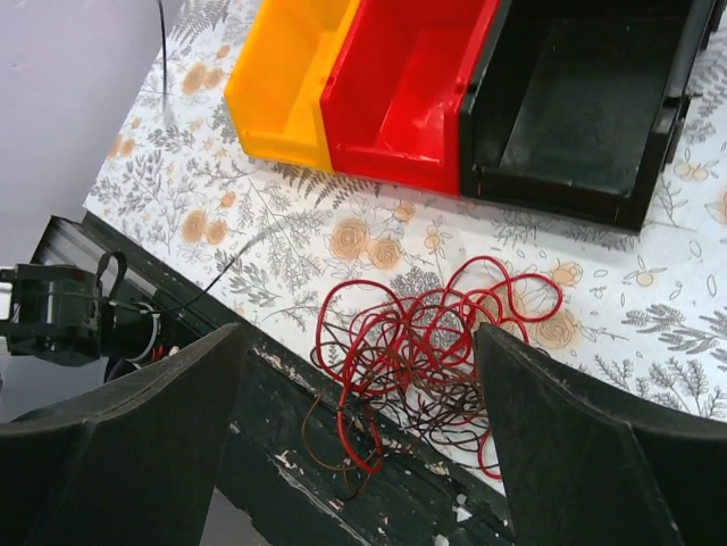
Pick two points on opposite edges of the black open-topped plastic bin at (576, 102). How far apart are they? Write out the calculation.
Actual span ≈ 12.2 cm
Opposite edges: (473, 73), (684, 116)
Span in pixels = sqrt((684 - 473)^2 + (116 - 73)^2) = 215 px
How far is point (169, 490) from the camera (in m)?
0.093
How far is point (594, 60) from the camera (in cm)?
33.1
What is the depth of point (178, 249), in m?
0.518
